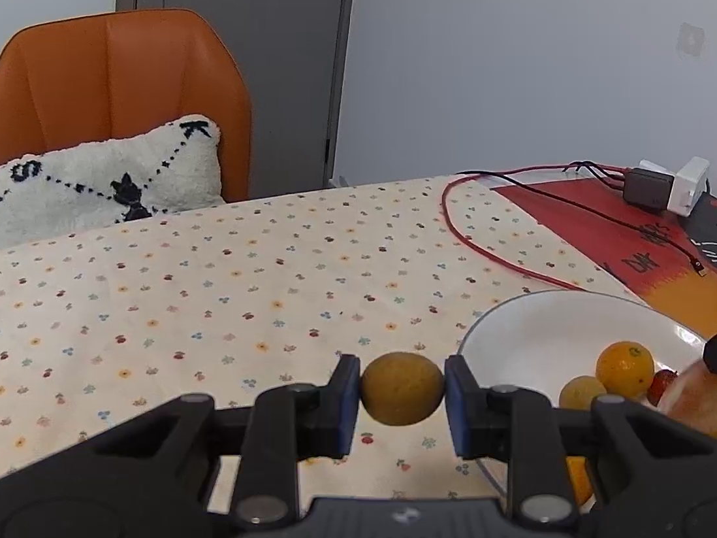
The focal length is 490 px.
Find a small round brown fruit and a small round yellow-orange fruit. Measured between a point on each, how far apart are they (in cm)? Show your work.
Small round brown fruit: at (401, 386), depth ≈ 13.9 cm
Small round yellow-orange fruit: at (626, 362), depth ≈ 26.9 cm
Offset across the image ≈ 13.8 cm
Depth offset = 26.9 - 13.9 = 13.0 cm
Distance = sqrt(offset across the image^2 + depth offset^2) = sqrt(13.8^2 + 13.0^2) = 19.0 cm
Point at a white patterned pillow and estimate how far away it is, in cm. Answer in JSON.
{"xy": [166, 170], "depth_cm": 66.9}
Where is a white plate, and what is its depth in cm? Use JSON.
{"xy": [535, 341], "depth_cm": 29.9}
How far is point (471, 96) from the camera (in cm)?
127.1
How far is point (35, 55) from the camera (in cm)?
56.0
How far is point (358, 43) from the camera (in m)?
1.73
